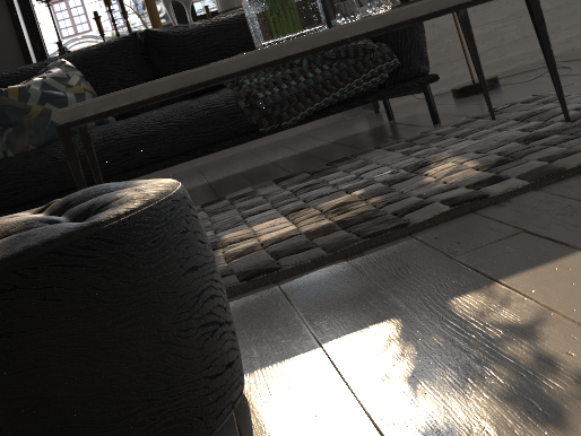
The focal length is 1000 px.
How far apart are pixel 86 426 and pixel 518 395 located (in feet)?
1.64

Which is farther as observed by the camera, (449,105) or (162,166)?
(449,105)

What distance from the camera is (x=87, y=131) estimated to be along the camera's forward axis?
3.48 m

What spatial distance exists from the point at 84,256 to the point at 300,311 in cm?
75

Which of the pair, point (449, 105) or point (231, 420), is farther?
point (449, 105)

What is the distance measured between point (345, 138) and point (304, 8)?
1.82 m

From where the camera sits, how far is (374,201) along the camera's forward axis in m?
2.71

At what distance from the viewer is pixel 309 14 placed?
10.2 feet

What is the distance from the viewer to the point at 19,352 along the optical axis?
1176mm

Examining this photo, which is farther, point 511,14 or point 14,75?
point 511,14

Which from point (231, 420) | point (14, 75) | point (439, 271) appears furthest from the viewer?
point (14, 75)

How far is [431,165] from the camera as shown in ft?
9.91

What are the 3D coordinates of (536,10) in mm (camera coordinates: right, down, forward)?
(743, -622, 2934)

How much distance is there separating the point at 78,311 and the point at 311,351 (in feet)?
1.74

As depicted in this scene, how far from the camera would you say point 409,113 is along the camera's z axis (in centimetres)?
514

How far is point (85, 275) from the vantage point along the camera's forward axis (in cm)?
123

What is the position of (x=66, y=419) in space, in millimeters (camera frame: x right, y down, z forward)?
(-249, 222, 1200)

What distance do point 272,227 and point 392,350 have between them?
4.50ft

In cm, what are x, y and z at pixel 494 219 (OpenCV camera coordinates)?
(44, 1, 214)

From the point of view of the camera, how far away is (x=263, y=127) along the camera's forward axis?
407 centimetres

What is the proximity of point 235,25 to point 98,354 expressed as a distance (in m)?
3.56

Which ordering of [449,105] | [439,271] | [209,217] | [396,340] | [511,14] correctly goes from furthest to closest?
[511,14]
[449,105]
[209,217]
[439,271]
[396,340]

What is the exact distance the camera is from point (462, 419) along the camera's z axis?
119 cm
